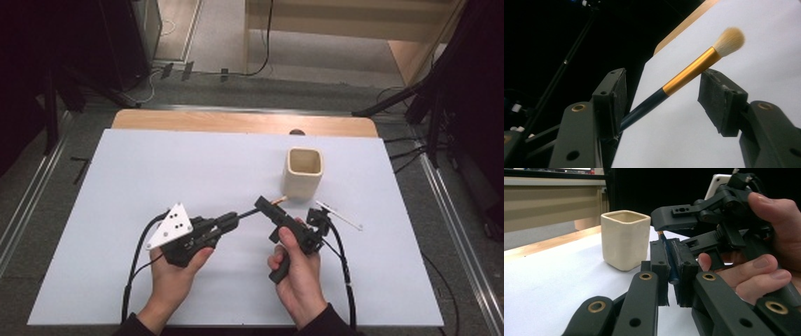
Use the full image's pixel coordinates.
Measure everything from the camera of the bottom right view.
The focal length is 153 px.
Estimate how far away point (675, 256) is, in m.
0.094
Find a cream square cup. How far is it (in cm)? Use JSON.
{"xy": [624, 239], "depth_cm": 28.2}
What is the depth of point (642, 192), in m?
1.093
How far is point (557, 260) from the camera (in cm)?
33.7
